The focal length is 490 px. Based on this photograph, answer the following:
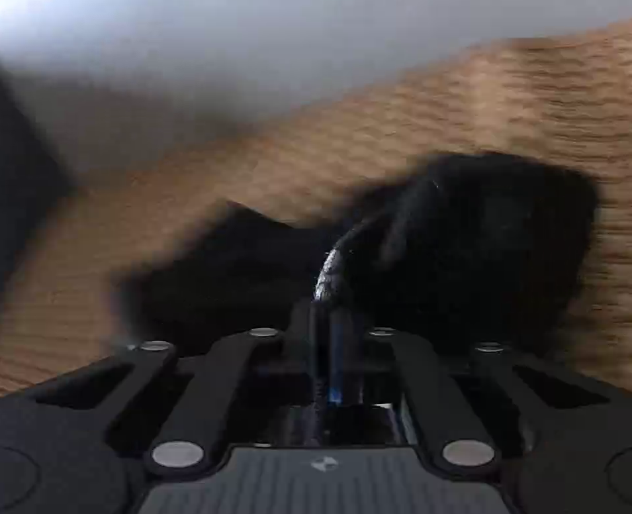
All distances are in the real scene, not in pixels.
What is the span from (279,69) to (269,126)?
6.6 cm

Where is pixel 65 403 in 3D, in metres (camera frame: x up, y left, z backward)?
(-0.025, 0.041, -0.072)

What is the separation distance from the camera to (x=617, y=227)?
8.22 inches

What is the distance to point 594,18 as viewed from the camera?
272 mm

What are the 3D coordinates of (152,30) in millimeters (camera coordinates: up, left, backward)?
(207, 154, -411)

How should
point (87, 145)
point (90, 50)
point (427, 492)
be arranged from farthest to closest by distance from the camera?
point (87, 145) → point (90, 50) → point (427, 492)

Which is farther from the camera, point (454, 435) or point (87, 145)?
point (87, 145)

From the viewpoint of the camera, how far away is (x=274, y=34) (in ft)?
1.225

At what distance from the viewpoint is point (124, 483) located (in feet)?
0.174

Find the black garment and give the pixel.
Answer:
(476, 240)

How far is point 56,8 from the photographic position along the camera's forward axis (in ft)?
1.422

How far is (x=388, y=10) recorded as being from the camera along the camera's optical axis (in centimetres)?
32.6

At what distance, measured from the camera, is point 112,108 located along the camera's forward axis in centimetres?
51.1

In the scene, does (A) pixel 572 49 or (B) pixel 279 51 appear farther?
(B) pixel 279 51

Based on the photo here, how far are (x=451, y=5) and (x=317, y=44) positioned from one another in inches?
4.43

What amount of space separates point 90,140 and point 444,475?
61.7cm

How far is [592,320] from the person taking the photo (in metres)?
0.195

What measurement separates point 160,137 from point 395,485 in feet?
1.696
